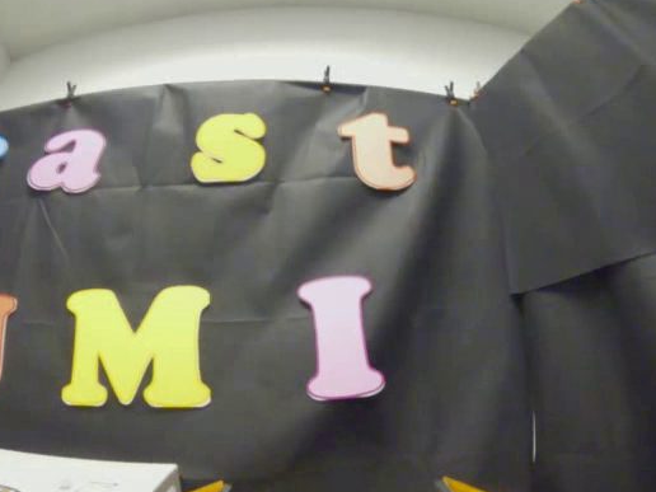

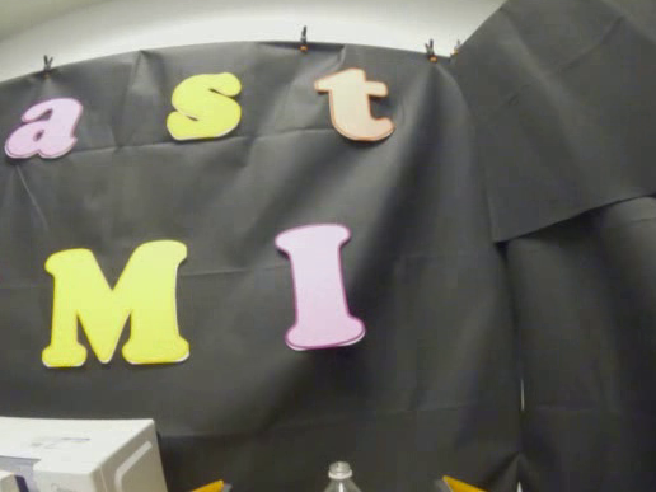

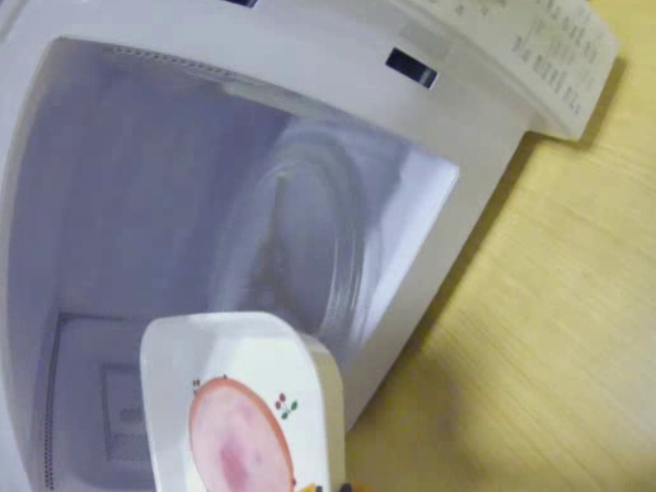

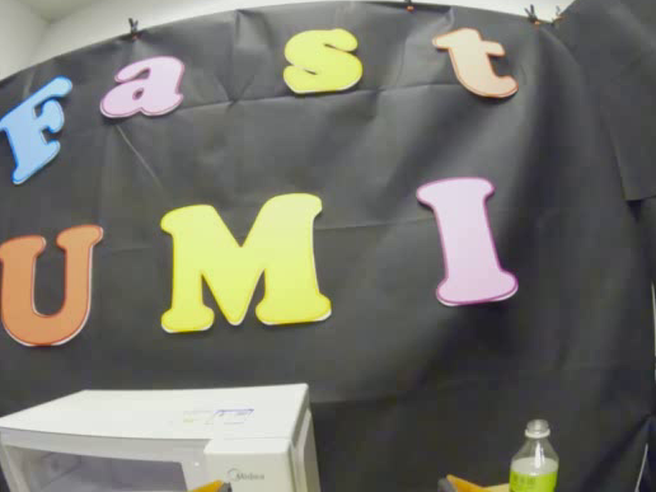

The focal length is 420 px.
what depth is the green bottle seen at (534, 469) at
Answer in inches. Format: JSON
{"result_in": 14.3}
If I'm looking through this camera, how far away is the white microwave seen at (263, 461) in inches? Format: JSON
{"result_in": 12.0}
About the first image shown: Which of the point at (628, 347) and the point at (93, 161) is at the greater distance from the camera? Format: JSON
{"result": "point at (93, 161)"}
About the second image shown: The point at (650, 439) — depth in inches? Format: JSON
{"result_in": 16.5}
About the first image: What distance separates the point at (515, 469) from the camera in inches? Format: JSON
{"result_in": 28.0}
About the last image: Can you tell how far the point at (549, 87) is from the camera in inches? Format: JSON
{"result_in": 32.7}
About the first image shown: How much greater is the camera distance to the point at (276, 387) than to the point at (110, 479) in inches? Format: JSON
{"result_in": 12.6}
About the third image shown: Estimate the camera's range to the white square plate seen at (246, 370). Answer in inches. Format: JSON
{"result_in": 6.6}
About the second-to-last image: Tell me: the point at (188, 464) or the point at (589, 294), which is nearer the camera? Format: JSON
{"result": "point at (589, 294)"}
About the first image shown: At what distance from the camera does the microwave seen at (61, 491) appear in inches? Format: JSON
{"result_in": 14.0}
